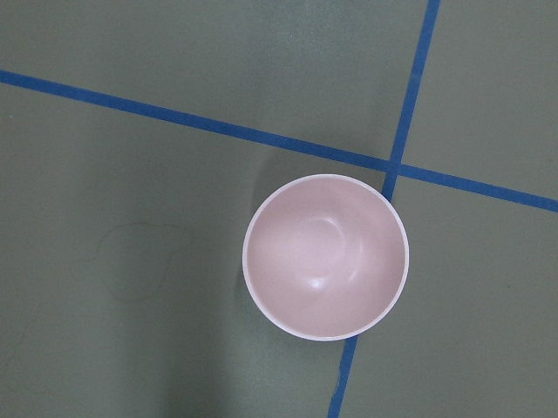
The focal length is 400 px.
(1) How about the bowl at (326, 246), does it exceed 22 cm across?
Solution: no
(2) Checking: how far is the bowl at (326, 246) from my camera right now?
Solution: 34.8 cm
